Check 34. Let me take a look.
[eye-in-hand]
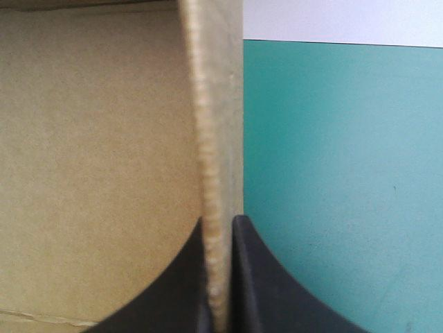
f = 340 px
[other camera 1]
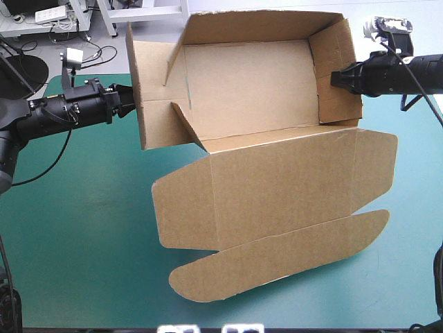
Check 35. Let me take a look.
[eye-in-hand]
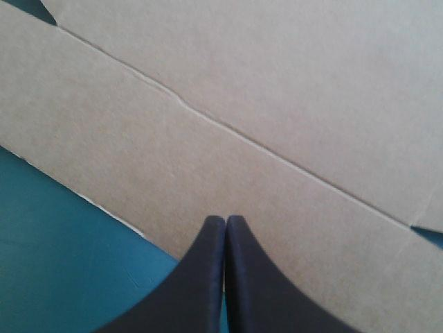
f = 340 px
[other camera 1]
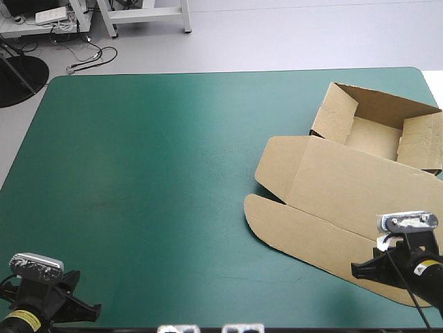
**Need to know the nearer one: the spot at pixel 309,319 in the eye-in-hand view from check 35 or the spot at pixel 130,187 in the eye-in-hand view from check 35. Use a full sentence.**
Weighing the spot at pixel 309,319 in the eye-in-hand view from check 35 against the spot at pixel 130,187 in the eye-in-hand view from check 35 for camera distance, the nearer is the spot at pixel 309,319 in the eye-in-hand view from check 35.

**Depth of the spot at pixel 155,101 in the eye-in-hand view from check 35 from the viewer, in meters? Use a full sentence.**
Relative to the camera, the spot at pixel 155,101 in the eye-in-hand view from check 35 sits at a depth of 0.252 m.

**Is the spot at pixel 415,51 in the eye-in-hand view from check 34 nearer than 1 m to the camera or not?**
yes

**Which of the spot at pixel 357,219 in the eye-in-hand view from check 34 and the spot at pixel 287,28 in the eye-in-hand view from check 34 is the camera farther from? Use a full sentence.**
Checking the spot at pixel 357,219 in the eye-in-hand view from check 34 against the spot at pixel 287,28 in the eye-in-hand view from check 34, the farther from the camera turns out to be the spot at pixel 287,28 in the eye-in-hand view from check 34.

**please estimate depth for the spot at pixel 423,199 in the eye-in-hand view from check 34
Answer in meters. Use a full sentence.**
The spot at pixel 423,199 in the eye-in-hand view from check 34 sits 0.382 m from the camera.

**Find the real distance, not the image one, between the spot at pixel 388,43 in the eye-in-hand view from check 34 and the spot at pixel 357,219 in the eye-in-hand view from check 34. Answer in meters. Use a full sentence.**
The spot at pixel 357,219 in the eye-in-hand view from check 34 lies at a distance from the spot at pixel 388,43 in the eye-in-hand view from check 34 of about 0.279 m.

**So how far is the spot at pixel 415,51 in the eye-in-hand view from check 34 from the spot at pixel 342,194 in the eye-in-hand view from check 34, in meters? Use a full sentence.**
As the crow flies, the spot at pixel 415,51 in the eye-in-hand view from check 34 to the spot at pixel 342,194 in the eye-in-hand view from check 34 is 0.237 m.

